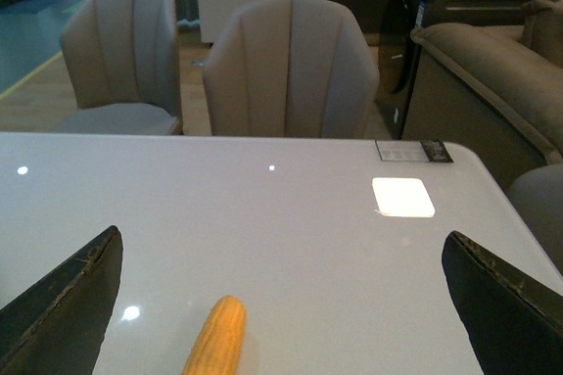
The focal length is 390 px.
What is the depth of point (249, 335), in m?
0.44
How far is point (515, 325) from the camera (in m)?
0.08
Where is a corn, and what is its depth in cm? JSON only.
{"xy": [215, 342], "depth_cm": 37.3}
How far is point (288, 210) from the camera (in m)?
0.64
